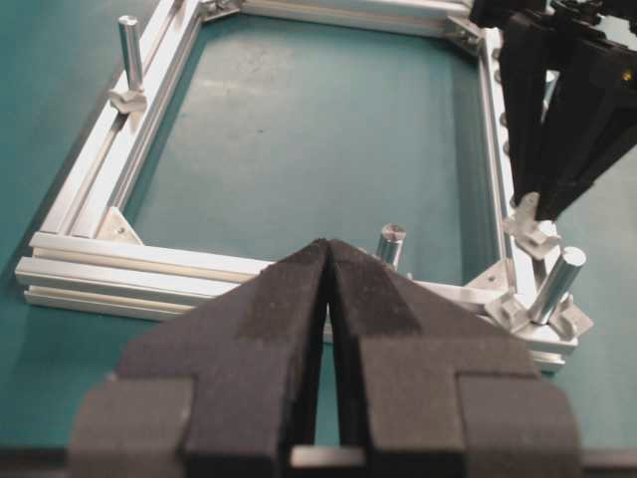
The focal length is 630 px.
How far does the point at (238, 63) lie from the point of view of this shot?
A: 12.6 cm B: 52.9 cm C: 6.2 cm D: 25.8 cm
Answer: B
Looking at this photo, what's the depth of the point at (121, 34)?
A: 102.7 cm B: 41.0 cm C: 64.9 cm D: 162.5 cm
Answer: B
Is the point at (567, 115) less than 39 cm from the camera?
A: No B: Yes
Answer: B
